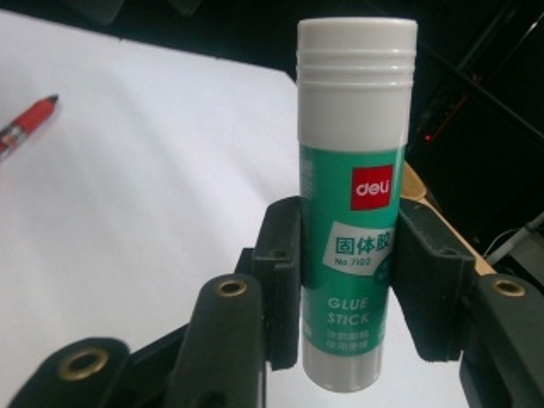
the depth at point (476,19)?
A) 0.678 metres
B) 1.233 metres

B

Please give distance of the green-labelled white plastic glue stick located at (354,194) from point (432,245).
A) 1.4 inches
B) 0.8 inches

B

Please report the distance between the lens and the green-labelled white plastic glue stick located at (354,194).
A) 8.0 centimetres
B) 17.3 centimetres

A

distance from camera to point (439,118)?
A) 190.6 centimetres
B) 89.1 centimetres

A

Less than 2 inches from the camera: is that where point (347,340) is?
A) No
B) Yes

A

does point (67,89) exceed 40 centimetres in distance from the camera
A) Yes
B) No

B

